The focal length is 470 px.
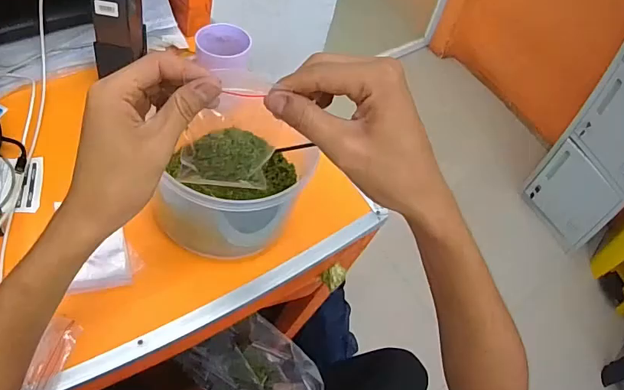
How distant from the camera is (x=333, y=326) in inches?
41.05

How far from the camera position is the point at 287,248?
1.749ft

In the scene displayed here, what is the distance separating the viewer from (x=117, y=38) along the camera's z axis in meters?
0.516

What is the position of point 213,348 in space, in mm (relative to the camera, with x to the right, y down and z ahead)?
(-150, 254, 736)

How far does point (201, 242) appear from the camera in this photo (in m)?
0.467

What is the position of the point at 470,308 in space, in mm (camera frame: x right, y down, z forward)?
(127, 85, 341)

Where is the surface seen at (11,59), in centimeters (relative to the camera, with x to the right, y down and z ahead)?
(-40.8, -19.1, 53.2)

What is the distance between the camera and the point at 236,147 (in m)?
0.325

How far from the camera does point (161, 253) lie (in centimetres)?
48.0

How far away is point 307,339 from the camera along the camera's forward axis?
960 mm

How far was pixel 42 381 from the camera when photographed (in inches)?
14.21

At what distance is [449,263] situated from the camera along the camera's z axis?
32.7cm
